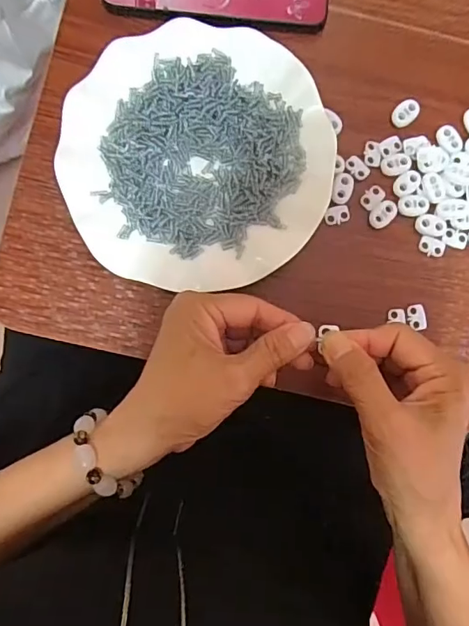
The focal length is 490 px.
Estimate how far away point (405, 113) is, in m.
0.362
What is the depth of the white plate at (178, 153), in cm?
34.3
